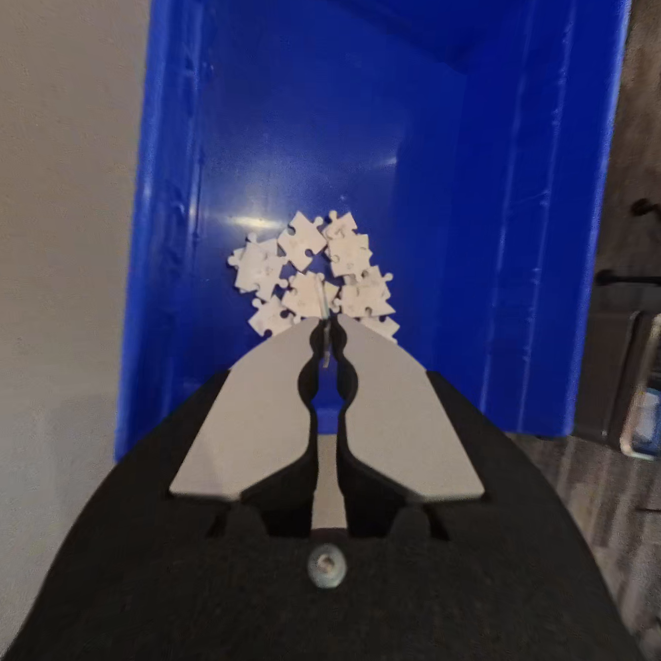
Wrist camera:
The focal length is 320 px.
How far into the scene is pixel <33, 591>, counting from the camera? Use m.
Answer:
0.170 meters.
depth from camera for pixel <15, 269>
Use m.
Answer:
0.163 meters.
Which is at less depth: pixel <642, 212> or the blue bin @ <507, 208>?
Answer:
The blue bin @ <507, 208>.
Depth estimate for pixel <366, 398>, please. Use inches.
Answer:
3.3 inches.
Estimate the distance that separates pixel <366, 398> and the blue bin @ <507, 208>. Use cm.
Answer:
19.8 centimeters.
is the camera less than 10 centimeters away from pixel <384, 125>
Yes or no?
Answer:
No.
